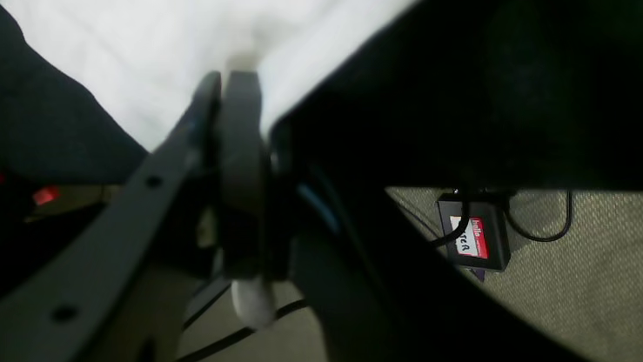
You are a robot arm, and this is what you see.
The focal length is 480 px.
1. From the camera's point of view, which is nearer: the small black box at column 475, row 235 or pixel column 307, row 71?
pixel column 307, row 71
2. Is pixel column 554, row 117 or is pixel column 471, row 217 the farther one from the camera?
pixel column 471, row 217
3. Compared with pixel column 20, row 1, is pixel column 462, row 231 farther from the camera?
yes
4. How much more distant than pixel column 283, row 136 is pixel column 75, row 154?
7.4 cm
